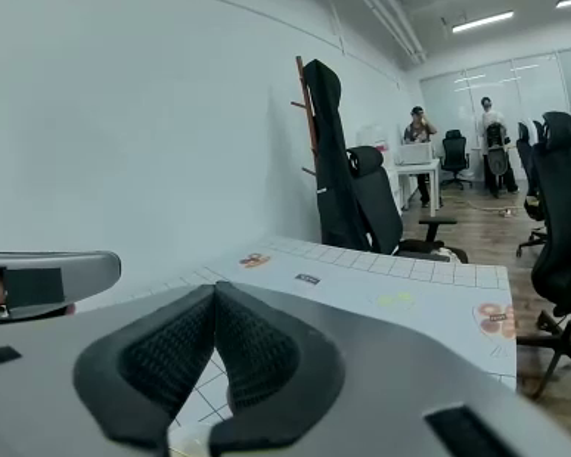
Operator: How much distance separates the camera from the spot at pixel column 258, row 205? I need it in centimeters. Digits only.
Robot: 116.6
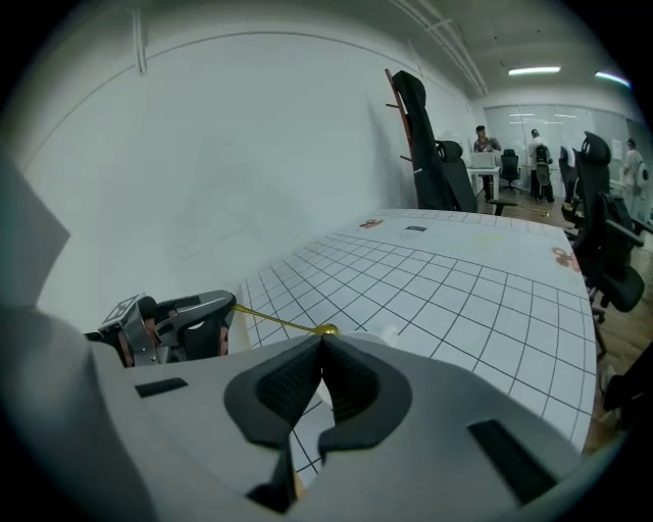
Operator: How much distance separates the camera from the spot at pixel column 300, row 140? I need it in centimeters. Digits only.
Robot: 67.4
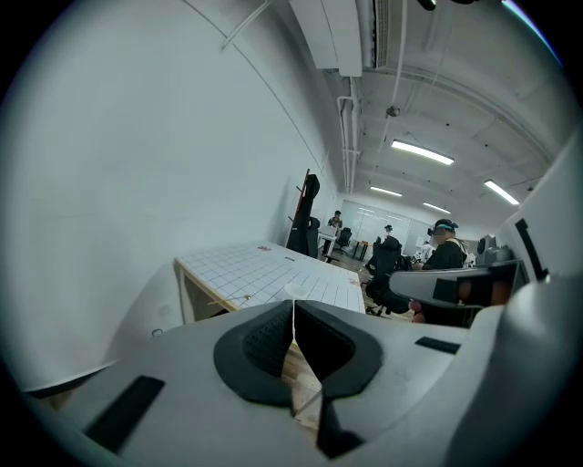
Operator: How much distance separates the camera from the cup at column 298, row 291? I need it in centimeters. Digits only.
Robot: 54.1
